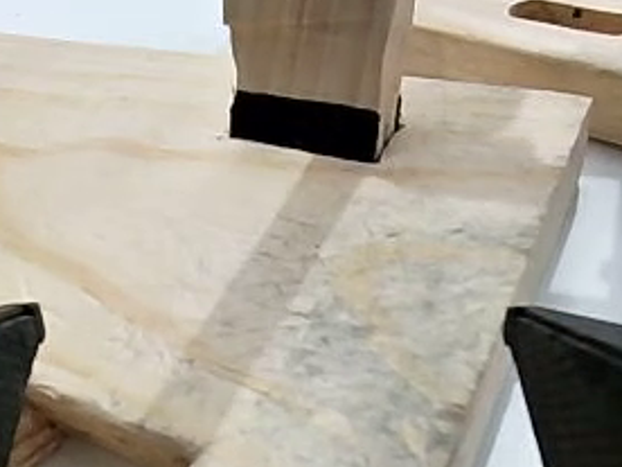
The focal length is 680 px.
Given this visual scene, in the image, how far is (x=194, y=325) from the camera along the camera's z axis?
0.111 m

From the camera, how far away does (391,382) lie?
97 millimetres

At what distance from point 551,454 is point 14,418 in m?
0.069

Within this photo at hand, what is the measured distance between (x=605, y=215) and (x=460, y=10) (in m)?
0.069

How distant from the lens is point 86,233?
13.3cm

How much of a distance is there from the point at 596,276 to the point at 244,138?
78mm

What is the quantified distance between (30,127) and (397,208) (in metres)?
0.096

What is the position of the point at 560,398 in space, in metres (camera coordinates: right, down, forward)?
(0.030, 0.020, 0.083)

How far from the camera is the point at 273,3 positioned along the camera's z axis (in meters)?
0.144

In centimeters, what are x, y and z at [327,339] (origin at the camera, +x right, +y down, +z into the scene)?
(0.3, 1.7, 10.6)

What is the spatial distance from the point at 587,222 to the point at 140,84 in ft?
0.356

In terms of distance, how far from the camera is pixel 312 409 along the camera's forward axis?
9.5 cm

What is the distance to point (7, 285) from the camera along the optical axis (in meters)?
0.126

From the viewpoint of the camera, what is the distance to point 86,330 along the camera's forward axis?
114 mm

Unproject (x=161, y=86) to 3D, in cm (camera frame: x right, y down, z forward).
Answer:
(-3.6, -3.5, 16.4)

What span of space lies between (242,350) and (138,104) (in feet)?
0.260

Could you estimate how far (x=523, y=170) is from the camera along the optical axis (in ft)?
0.421

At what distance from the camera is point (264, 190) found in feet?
0.433
